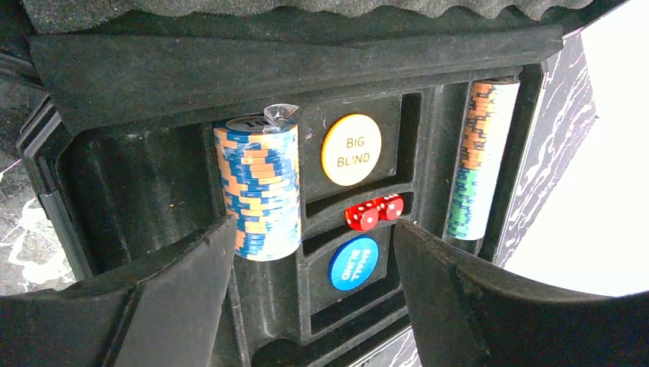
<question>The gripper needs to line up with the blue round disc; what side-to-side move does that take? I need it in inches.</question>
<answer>The lateral shift required before the jaws line up with the blue round disc is 1.2 in to the right.</answer>
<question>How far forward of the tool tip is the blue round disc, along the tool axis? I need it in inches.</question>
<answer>Projected onto the approach axis, the distance from the fingertips to the blue round disc comes to 1.6 in.</answer>
